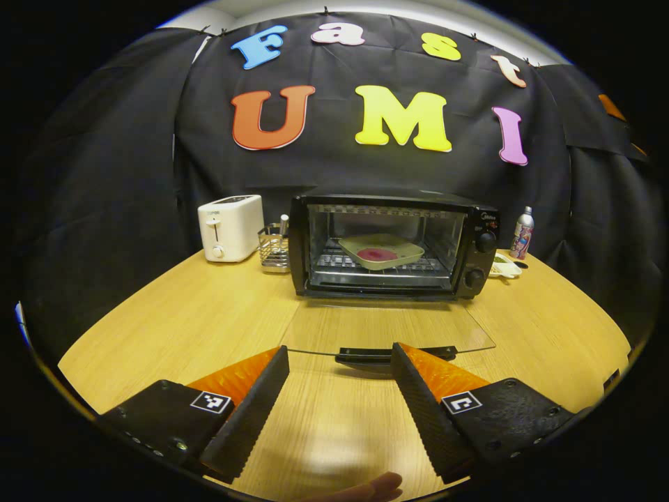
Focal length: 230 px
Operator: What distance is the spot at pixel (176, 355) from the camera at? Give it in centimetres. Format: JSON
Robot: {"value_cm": 21.2}
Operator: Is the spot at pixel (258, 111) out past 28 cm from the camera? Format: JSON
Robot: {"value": true}
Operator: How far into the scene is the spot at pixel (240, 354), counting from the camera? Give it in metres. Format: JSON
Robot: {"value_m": 0.240}
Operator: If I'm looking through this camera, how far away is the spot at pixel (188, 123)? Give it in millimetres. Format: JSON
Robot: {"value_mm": 566}
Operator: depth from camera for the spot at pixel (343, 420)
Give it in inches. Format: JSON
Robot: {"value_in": 6.2}
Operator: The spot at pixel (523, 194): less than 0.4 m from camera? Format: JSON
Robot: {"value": false}
